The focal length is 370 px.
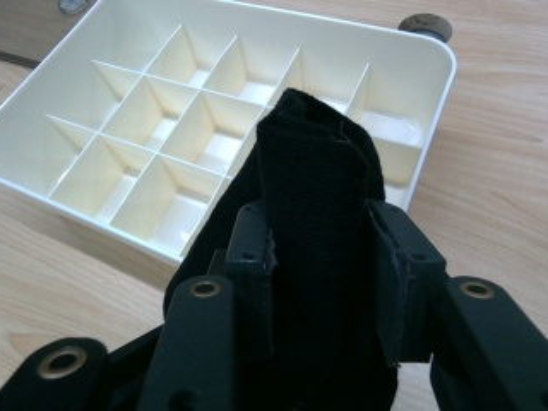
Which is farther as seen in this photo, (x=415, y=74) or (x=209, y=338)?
(x=415, y=74)

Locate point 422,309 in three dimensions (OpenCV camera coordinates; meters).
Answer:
(0.030, 0.021, 0.073)

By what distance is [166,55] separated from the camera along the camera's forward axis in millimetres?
328

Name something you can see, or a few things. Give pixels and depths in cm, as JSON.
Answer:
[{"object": "black cloth", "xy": [312, 213], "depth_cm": 8.4}, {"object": "white tray", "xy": [33, 136], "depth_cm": 30.1}]

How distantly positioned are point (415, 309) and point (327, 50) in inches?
9.83

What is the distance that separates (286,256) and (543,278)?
22.6 centimetres

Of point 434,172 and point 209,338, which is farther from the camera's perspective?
point 434,172

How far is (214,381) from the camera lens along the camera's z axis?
1.97 inches

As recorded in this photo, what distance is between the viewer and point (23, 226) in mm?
321

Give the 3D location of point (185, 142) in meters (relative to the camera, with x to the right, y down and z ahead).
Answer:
(-0.069, -0.049, 0.293)

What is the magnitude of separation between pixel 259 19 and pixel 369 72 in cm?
9.4

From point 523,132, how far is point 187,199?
0.881ft

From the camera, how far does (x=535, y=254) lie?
24.0 cm

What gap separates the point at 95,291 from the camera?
0.926ft

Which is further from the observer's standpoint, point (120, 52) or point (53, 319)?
point (120, 52)

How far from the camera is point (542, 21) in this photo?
33.0 centimetres

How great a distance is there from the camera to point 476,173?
27.3cm

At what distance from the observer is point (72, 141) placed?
0.329 m
